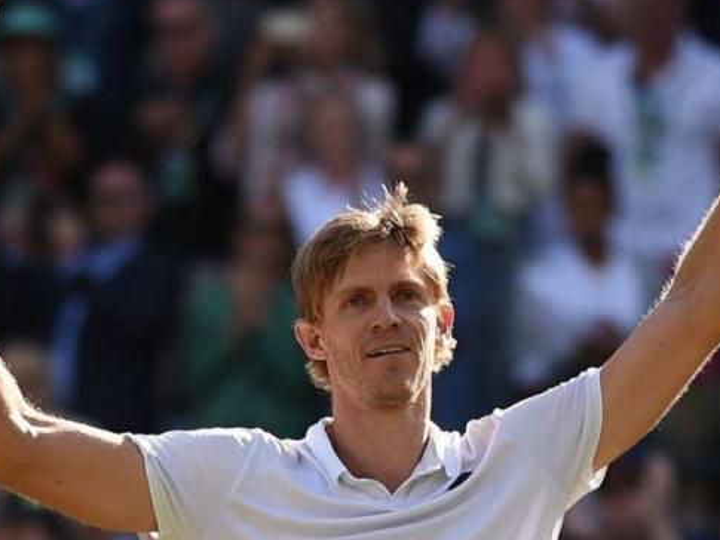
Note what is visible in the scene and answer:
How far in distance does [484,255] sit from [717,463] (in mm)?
1306

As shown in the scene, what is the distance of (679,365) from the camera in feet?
18.2

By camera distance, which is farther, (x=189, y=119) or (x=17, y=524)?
(x=189, y=119)

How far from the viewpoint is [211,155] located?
12673mm

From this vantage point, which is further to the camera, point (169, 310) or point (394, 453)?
point (169, 310)

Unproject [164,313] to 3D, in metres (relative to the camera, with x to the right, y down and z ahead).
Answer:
(-0.79, 0.18, 11.69)

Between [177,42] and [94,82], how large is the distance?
0.47 m

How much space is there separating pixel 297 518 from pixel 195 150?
290 inches

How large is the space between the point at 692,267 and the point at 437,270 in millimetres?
497

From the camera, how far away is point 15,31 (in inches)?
505

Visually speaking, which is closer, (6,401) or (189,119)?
(6,401)

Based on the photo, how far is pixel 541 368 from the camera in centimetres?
1150

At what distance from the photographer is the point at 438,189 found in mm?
11795

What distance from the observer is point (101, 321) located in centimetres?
1172

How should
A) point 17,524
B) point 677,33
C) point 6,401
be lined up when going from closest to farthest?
point 6,401
point 17,524
point 677,33

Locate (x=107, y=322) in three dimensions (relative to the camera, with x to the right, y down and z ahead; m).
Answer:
(-1.02, 0.21, 11.71)

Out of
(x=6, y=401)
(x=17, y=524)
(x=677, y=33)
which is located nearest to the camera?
(x=6, y=401)

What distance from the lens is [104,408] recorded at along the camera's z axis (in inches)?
457

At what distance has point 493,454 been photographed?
5.57m

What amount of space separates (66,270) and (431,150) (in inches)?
64.0

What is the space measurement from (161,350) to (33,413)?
20.7 ft

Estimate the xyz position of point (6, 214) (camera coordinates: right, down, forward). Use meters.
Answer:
(-1.54, -0.24, 12.56)

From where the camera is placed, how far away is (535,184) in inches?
470
